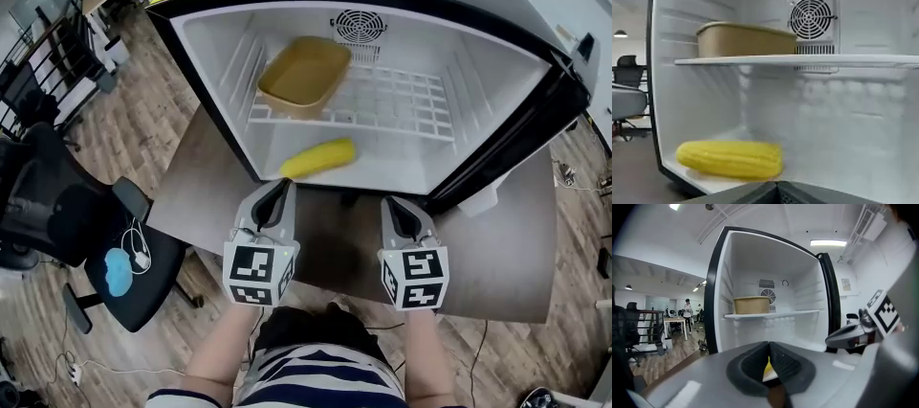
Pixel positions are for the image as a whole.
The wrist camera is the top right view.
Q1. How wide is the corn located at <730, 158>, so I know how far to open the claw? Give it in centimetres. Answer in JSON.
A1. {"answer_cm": 5.2}

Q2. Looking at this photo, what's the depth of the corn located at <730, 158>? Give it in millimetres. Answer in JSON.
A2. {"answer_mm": 230}

